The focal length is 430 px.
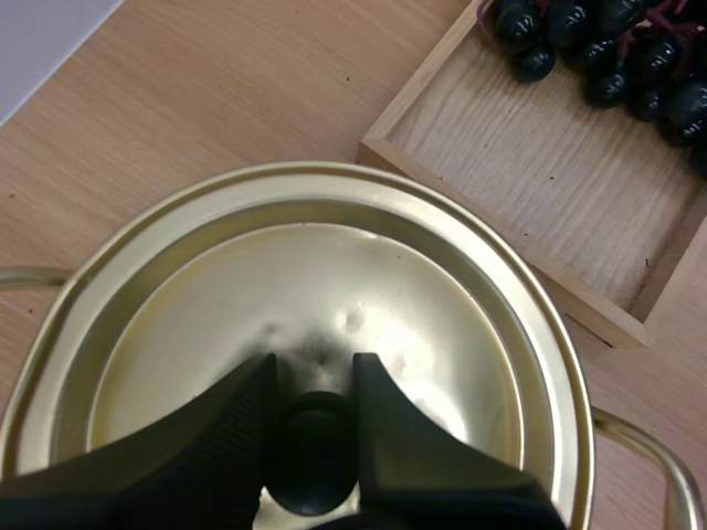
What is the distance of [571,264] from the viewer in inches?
8.29

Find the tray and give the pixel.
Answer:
[519,177]

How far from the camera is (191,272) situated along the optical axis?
5.45 inches

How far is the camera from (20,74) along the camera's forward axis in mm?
206

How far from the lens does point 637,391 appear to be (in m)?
0.212

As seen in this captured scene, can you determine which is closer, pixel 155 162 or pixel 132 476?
pixel 132 476

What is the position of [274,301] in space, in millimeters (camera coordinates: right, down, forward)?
(-28, 13, 139)

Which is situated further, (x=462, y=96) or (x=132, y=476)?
(x=462, y=96)

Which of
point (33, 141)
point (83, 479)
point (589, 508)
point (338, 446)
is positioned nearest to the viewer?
point (83, 479)

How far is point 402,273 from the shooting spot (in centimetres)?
14.2

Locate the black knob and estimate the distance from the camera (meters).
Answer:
(313, 453), 0.105 meters

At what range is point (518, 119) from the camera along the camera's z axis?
22.1 cm

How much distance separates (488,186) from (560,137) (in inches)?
1.91

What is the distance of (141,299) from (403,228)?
0.086 m

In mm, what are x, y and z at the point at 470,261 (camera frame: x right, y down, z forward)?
(35, 0, 139)

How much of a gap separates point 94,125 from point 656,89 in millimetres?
274

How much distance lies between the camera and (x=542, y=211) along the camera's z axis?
0.214 metres

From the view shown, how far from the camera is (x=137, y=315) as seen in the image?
13.5cm

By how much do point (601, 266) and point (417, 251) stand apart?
12.1 cm
